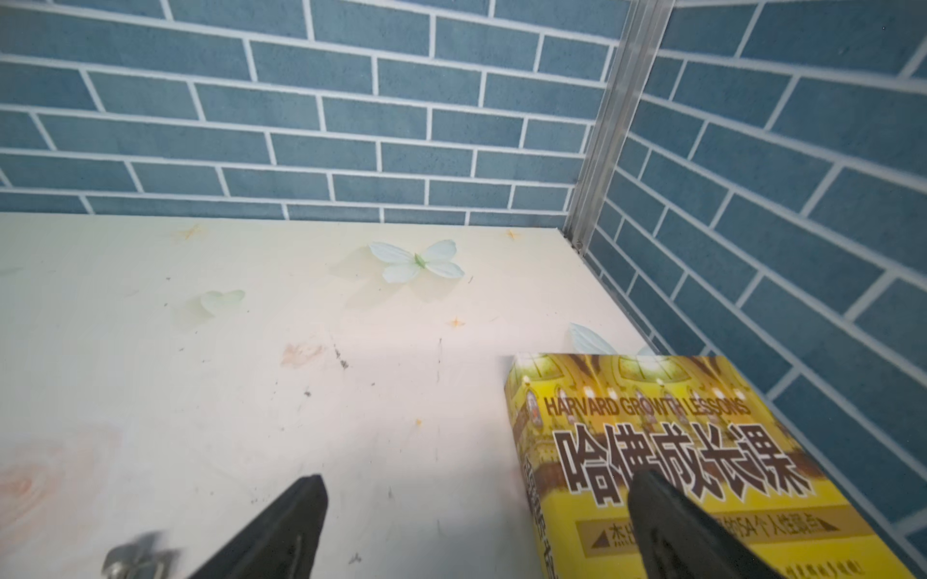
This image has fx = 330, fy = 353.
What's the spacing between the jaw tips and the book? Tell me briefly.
13.7 centimetres, roughly.
